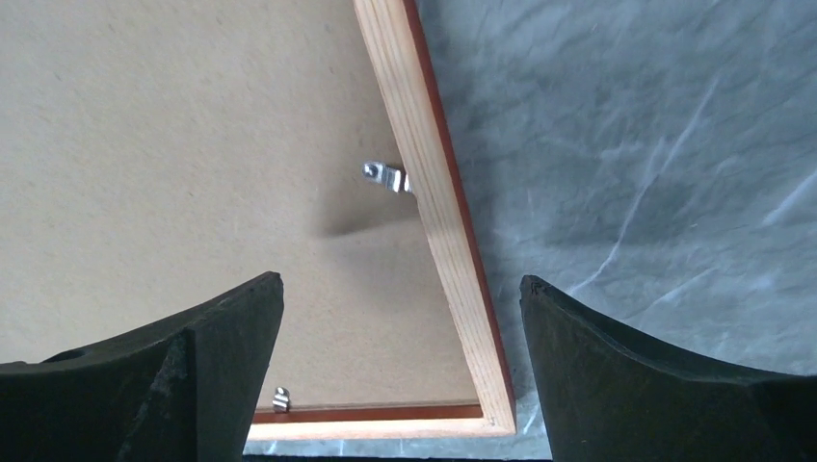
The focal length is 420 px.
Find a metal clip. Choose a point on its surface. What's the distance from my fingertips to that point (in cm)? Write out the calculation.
Where the fingertips would meet: at (399, 281), depth ≈ 14.9 cm
Metal clip: at (386, 175), depth ≈ 16.0 cm
Ahead = object depth − fingertip depth = 16.0 − 14.9 = 1.1 cm
Right of the fingertips ≈ -0.5 cm
Down from the fingertips ≈ -3.9 cm
Distance = √(ahead² + right² + down²) = √(1.1² + (-0.5)² + (-3.9)²) = 4.1 cm
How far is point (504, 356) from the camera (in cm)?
19.2
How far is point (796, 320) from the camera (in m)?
0.162
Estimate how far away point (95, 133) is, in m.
0.174
